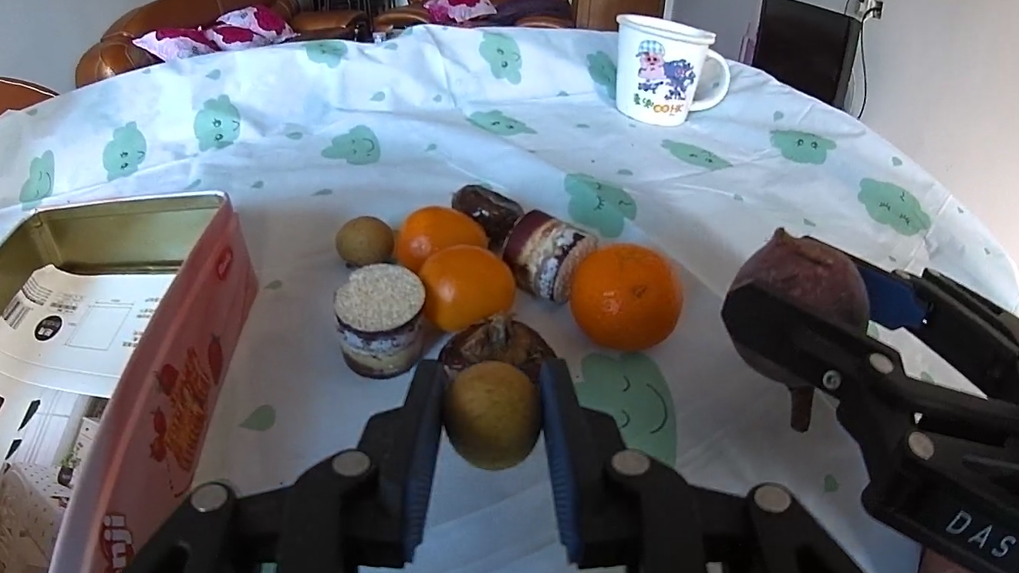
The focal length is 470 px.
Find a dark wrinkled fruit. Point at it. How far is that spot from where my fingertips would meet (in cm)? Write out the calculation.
Where the fingertips would meet: pixel (490, 378), depth ≈ 13.1 cm
Dark wrinkled fruit: pixel (496, 345), depth ≈ 15.6 cm
Ahead = object depth - fingertip depth = 15.6 - 13.1 = 2.5 cm
Right of the fingertips ≈ 0.2 cm
Down from the fingertips ≈ -0.5 cm
Straight-line distance = √(ahead² + right² + down²) = √(2.5² + 0.2² + (-0.5)²) = 2.6 cm
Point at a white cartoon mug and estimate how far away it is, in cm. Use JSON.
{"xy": [663, 69], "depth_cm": 39.2}
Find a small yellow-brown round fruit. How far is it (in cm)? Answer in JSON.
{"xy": [494, 426], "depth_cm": 10.4}
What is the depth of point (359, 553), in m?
0.065
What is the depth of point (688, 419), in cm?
15.8
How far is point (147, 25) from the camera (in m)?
1.903
